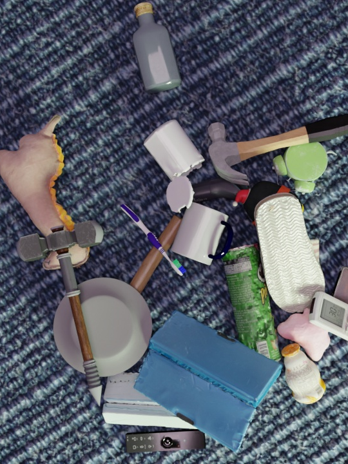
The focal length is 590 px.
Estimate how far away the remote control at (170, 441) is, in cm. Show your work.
Opposite edges: (125, 443), (205, 438)
Actual size across the view: about 15.1 cm
Apparent size = sqrt((205 - 125)^2 + (443 - 438)^2) = 80 px
Distance from the camera = focal length * actual size / apparent size = 590 * 15.1 / 80 = 111.4 cm
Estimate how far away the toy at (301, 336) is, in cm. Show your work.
Opposite edges: (279, 324), (321, 357)
Actual size across the view: about 10.0 cm
Apparent size = sqrt((321 - 279)^2 + (357 - 324)^2) = 53 px
Distance from the camera = focal length * actual size / apparent size = 590 * 10.0 / 53 = 111.3 cm
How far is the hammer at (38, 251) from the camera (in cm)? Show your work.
Opposite edges: (18, 240), (101, 401)
Actual size across the view: about 32.1 cm
Apparent size = sqrt((101 - 18)^2 + (401 - 240)^2) = 181 px
Distance from the camera = focal length * actual size / apparent size = 590 * 32.1 / 181 = 104.6 cm
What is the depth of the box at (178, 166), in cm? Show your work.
Opposite edges: (158, 127), (190, 206)
Actual size across the view: about 15.7 cm
Apparent size = sqrt((190 - 158)^2 + (206 - 127)^2) = 85 px
Distance from the camera = focal length * actual size / apparent size = 590 * 15.7 / 85 = 109.0 cm
